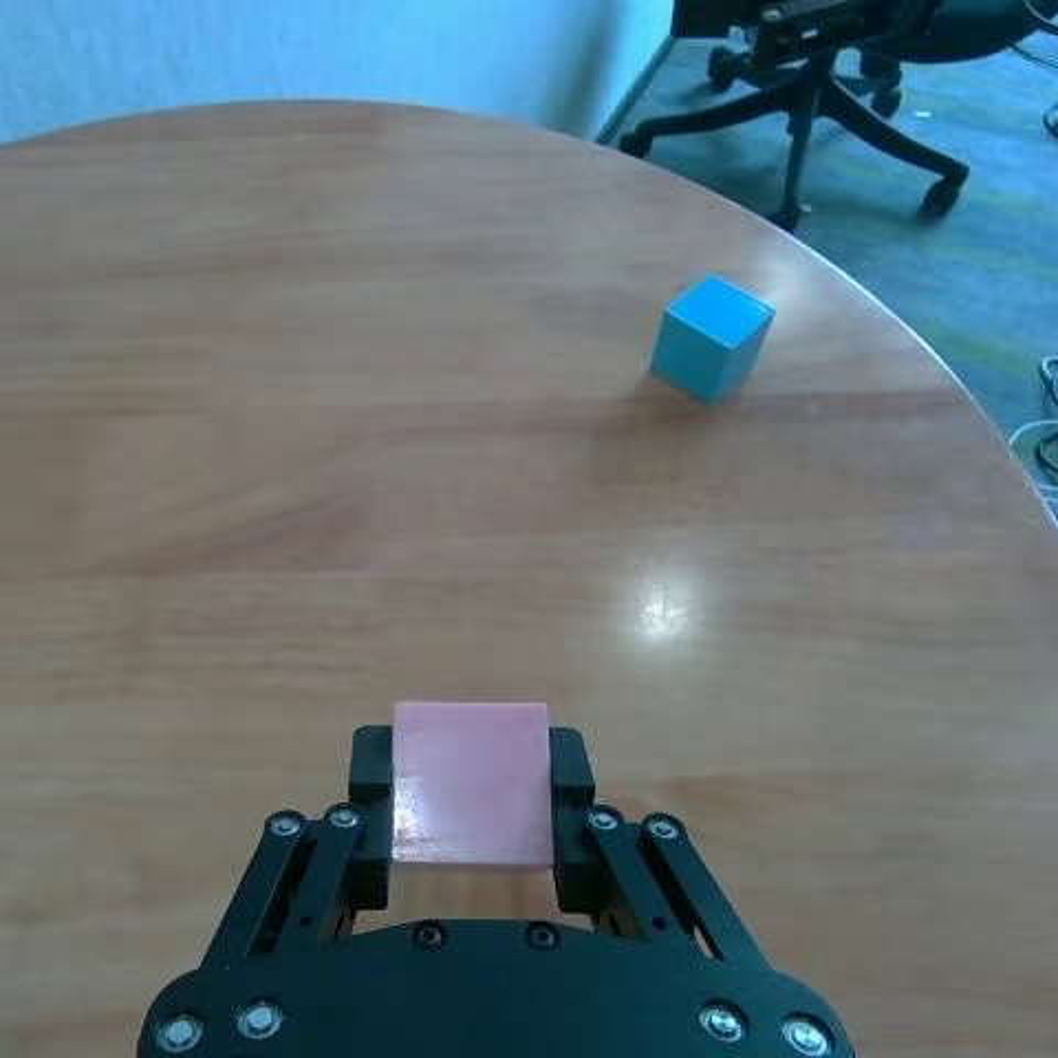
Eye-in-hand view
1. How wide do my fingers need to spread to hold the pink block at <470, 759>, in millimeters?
I'd estimate 28 mm.
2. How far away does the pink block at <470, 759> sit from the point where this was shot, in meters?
That's 0.165 m.
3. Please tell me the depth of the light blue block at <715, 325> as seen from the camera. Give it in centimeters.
I'd say 31.7 cm.
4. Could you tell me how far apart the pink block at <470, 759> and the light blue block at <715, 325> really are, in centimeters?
Somewhere around 21.8 cm.
